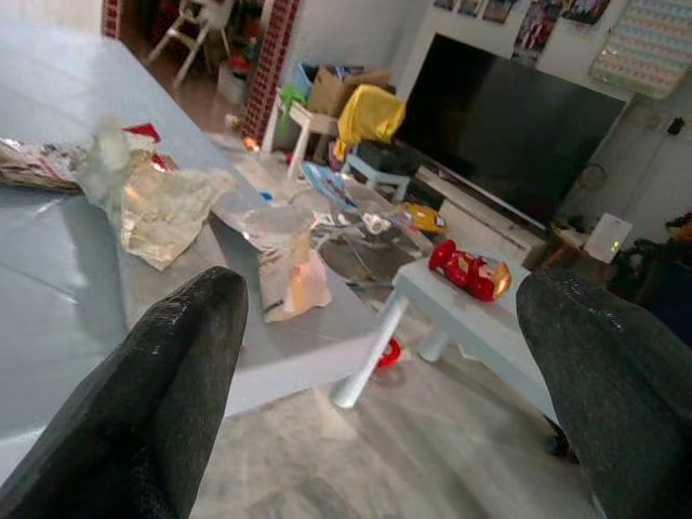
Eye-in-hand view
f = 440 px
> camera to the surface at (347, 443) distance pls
43.5 inches
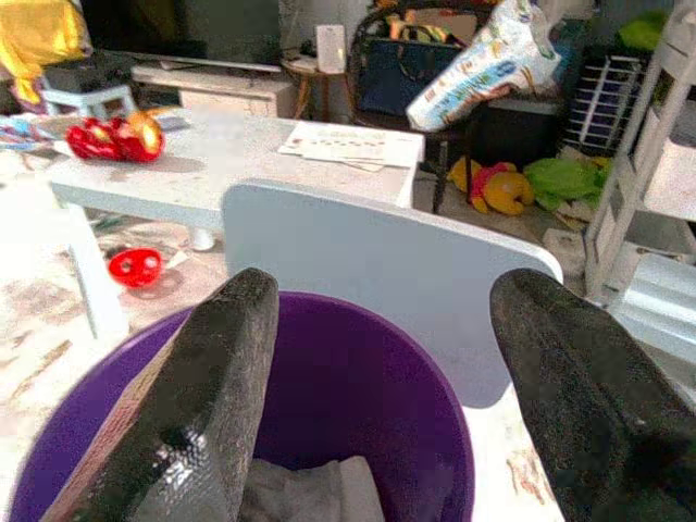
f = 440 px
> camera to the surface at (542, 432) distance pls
3.1 inches
